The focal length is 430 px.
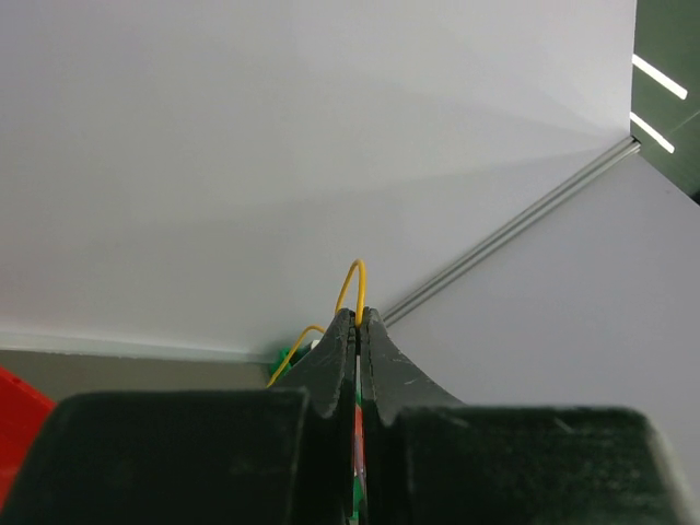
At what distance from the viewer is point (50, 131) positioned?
404mm

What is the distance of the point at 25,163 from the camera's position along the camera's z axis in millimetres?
416

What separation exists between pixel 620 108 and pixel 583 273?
35.6 centimetres

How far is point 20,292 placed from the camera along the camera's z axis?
536 mm

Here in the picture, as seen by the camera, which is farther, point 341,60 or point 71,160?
point 341,60

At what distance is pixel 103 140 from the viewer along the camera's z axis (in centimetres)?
43.4

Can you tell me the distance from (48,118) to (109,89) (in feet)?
0.204

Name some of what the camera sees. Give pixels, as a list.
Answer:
- thin yellow cable (361, 286)

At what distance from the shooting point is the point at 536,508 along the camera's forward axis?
29 millimetres

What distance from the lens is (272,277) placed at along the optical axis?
768mm

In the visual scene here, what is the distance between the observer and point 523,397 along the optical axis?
3.4 centimetres

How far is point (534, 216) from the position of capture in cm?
103.7

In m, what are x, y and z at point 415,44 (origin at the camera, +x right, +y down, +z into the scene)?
(0.072, -0.265, 0.515)

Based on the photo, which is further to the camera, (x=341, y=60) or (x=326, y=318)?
(x=326, y=318)

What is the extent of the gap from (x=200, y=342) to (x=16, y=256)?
1.269 feet

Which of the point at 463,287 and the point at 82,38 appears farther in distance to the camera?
the point at 463,287

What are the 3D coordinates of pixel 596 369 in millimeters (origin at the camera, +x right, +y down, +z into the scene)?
(512, 225, 899)

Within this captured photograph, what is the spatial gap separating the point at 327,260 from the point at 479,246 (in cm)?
45.3
